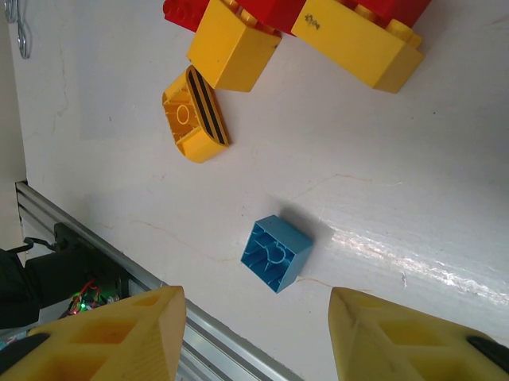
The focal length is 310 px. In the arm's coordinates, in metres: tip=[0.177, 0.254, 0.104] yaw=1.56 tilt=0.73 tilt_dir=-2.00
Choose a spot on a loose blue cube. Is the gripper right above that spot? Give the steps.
Loose blue cube: at (276, 252)
Going straight down, the gripper lands at: (369, 229)
Offset right in the picture ~ -0.052 m
Offset up in the picture ~ -0.023 m
Picture right, in the arm's axes = (cos(yaw), sin(yaw)) = (cos(1.56), sin(1.56)) = (0.011, 1.000)
Picture up, in the arm's axes = (-sin(yaw), cos(yaw)) = (-1.000, 0.011)
Move = offset right * picture right + offset up * picture up = -0.052 * (0.011, 1.000) + (-0.023) * (-1.000, 0.011) = (0.022, -0.052) m
Goal = tip + move = (0.177, 0.254) + (0.022, -0.052) = (0.199, 0.202) m
Length of the move = sqrt(0.022**2 + (-0.052)**2) = 0.056 m
Lined up (within 0.02 m)? 0.056 >= 0.02, so no
